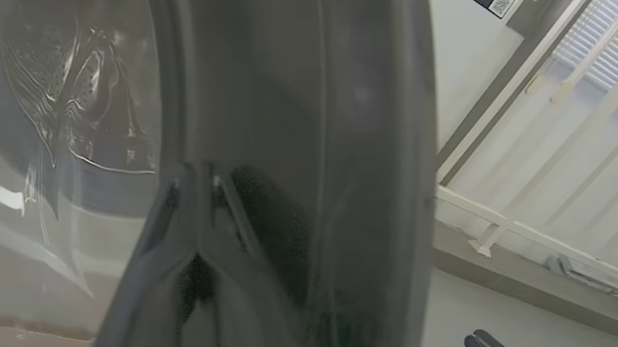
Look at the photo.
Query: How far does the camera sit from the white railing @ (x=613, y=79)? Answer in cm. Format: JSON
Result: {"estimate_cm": 182.2}
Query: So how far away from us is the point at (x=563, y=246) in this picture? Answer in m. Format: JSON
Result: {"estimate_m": 2.172}
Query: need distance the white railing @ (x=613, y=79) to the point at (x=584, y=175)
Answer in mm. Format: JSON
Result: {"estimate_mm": 390}
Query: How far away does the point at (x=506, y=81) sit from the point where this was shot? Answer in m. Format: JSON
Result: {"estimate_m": 1.737}
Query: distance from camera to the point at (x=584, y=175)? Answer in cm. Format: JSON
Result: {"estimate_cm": 204.0}
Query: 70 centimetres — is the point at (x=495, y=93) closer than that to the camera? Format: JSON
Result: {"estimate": false}
